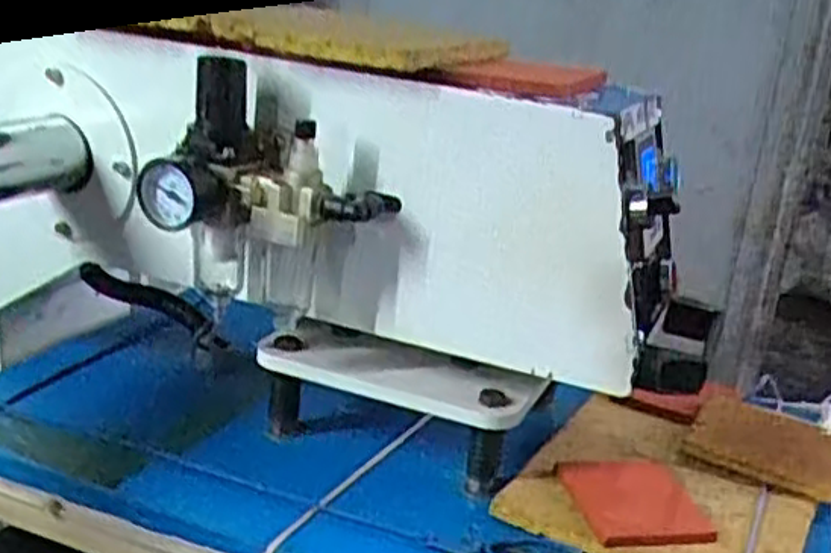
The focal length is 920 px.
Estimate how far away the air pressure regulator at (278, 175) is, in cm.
54.1
